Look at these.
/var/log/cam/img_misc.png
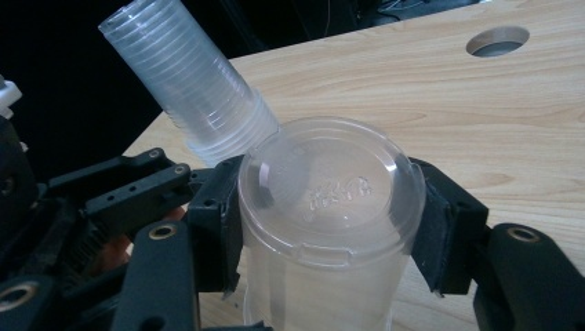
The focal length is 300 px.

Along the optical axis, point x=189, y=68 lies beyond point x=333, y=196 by 4 in.
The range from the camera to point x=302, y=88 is 16 in.
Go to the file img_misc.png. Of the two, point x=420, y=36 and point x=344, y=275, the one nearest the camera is point x=344, y=275.
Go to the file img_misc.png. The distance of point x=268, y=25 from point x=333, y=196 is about 68 in.
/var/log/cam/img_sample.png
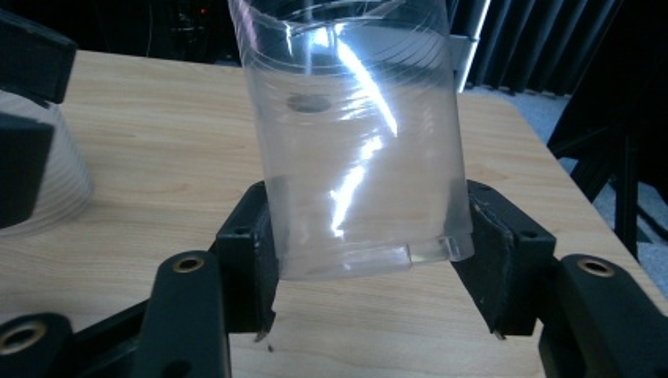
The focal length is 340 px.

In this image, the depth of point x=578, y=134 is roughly 46 in.
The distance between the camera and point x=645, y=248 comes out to 42 in.
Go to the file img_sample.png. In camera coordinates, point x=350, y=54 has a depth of 3 in.
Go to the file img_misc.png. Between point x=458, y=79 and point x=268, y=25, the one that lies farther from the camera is point x=268, y=25.
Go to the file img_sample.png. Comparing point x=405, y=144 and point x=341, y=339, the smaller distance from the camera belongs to point x=405, y=144.
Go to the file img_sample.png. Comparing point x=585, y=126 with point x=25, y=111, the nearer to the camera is point x=25, y=111.
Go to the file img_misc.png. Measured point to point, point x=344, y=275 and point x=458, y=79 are 11 in apart.
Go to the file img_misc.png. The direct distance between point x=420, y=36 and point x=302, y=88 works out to 6 in.
